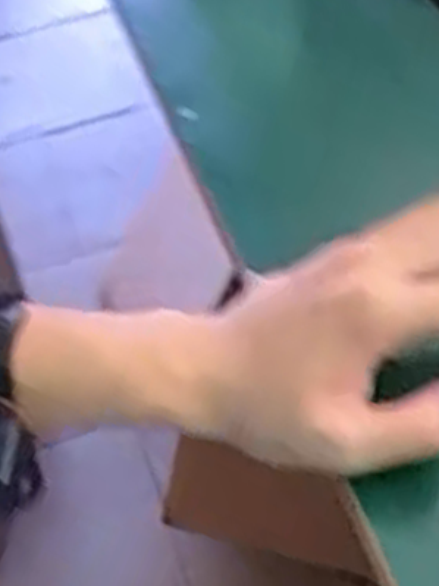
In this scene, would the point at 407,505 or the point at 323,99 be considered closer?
the point at 407,505

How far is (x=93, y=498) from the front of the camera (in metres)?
1.31

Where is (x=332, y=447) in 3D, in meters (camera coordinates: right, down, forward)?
(0.042, 0.057, 0.439)

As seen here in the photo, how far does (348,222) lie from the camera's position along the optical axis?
51.1 cm

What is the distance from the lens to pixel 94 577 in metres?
1.28

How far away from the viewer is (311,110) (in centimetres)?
60.0

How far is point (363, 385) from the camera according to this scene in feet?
1.48

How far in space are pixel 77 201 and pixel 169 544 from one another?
681 mm

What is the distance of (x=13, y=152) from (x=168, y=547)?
0.86m

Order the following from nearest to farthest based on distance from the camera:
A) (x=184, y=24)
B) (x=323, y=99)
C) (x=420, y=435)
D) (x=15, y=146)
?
(x=420, y=435), (x=323, y=99), (x=184, y=24), (x=15, y=146)

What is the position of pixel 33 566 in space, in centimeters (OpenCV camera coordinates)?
(-19.9, 29.2, 129.3)

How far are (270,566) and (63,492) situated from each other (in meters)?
0.27

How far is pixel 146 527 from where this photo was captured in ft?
4.20

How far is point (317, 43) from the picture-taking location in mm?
647

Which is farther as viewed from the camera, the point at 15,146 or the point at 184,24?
the point at 15,146

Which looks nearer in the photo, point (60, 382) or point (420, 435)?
point (420, 435)

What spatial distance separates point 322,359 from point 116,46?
155.5cm

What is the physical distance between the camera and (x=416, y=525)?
0.44 meters

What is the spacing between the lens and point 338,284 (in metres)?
0.46

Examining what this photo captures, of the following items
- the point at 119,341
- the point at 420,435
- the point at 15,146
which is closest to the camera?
the point at 420,435

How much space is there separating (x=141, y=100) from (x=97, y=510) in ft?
2.39

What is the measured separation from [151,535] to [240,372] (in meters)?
0.86

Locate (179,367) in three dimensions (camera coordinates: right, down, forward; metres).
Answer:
(-0.015, 0.029, 0.462)
